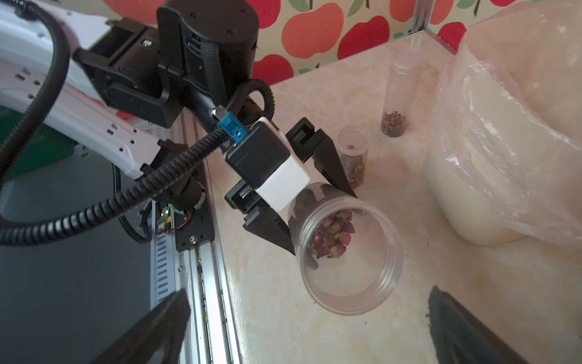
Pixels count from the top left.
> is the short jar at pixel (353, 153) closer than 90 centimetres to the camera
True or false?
true
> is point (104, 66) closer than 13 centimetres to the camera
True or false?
false
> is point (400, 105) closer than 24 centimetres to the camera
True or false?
false
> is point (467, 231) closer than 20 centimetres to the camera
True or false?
false
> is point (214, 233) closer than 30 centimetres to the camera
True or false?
false
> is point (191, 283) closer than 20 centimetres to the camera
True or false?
false
